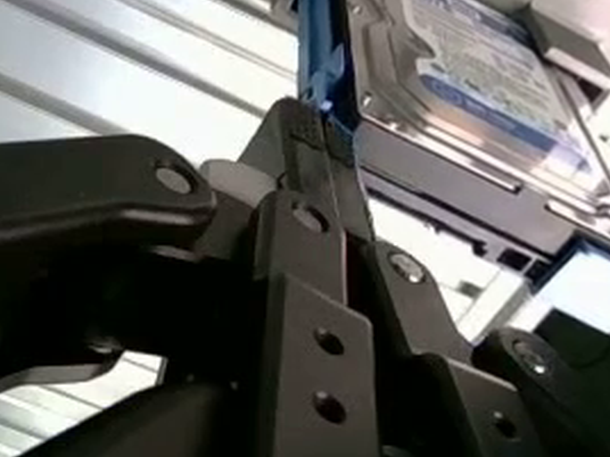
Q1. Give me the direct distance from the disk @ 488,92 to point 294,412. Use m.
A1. 0.202 m.

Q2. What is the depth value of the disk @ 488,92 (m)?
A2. 0.268 m.

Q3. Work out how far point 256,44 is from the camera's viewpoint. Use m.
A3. 0.371 m.

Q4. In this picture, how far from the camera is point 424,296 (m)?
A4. 0.125 m.

